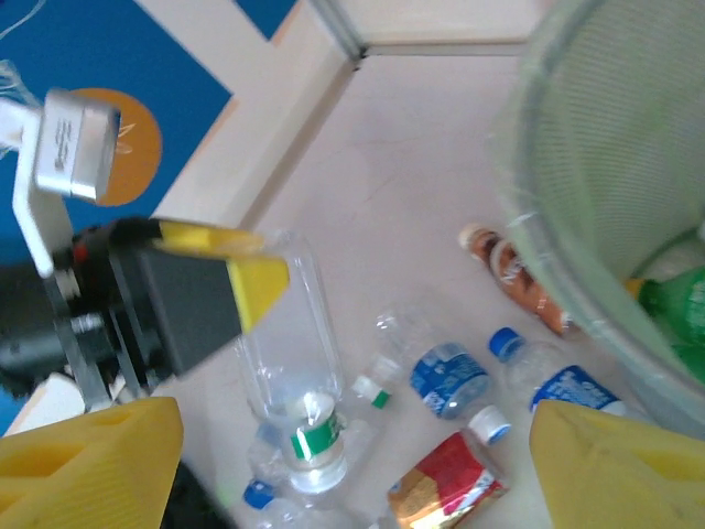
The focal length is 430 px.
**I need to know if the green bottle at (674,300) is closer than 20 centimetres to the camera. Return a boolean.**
false

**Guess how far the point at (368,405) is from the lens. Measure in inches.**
19.0 inches

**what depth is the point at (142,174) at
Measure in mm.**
645 millimetres

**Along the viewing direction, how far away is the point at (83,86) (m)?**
0.558 metres

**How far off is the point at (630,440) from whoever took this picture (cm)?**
7.2 centimetres

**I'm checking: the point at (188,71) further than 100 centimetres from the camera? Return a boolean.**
false

